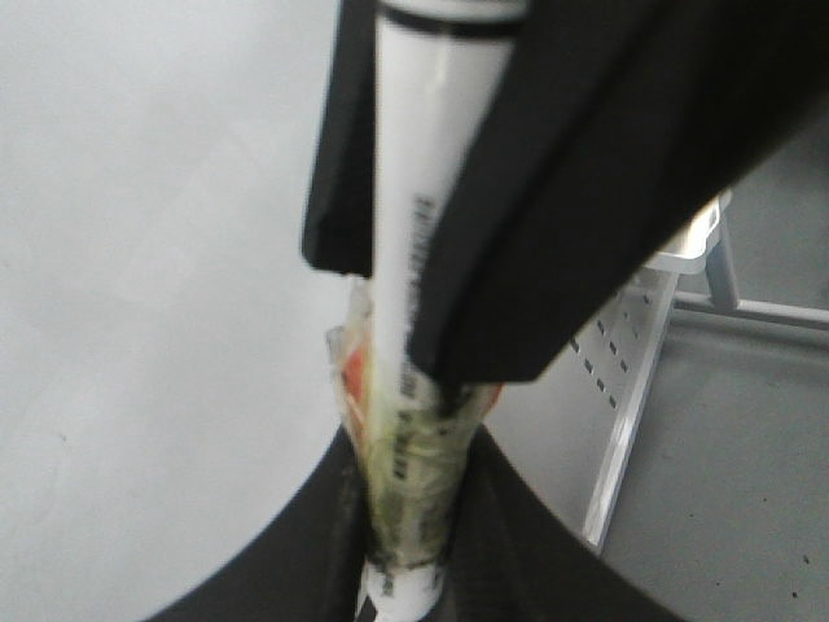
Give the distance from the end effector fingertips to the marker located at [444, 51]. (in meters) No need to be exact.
0.08
